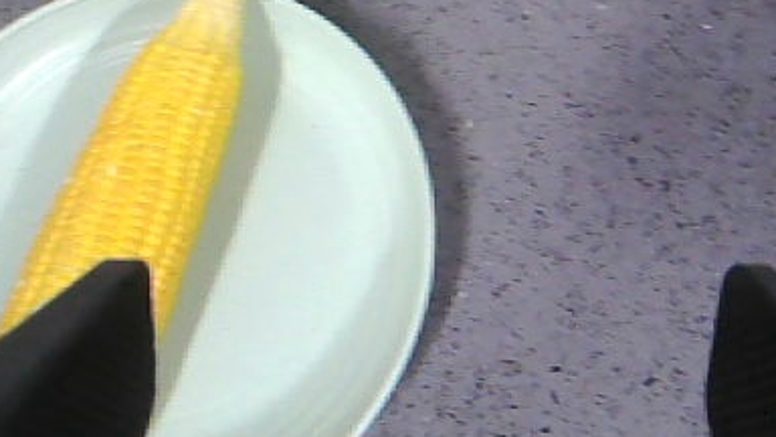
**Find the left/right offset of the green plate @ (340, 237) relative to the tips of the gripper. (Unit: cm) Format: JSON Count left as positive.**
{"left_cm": 3.4}

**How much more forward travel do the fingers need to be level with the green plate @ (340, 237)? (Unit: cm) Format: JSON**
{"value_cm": 21.1}

